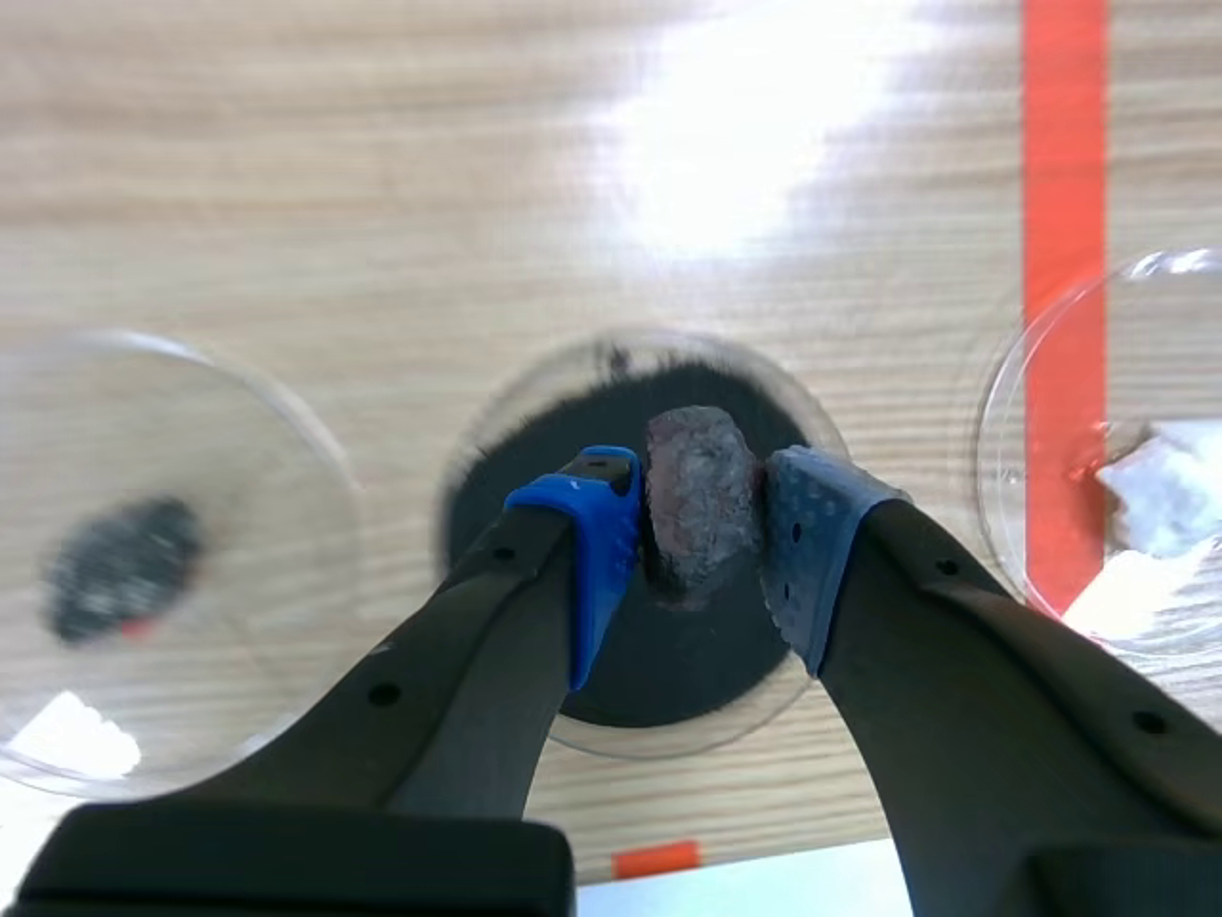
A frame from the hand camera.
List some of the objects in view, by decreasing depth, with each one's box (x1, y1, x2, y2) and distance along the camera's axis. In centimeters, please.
clear glass bowl: [976, 248, 1222, 657], 19.3 cm
red tape strip: [1023, 0, 1107, 615], 18.7 cm
red tape strip: [613, 841, 701, 879], 18.4 cm
white crystal rock: [1096, 420, 1222, 558], 18.2 cm
clear glass bowl: [447, 331, 848, 758], 17.6 cm
black rock: [46, 497, 204, 644], 16.6 cm
clear glass bowl: [0, 331, 359, 799], 16.4 cm

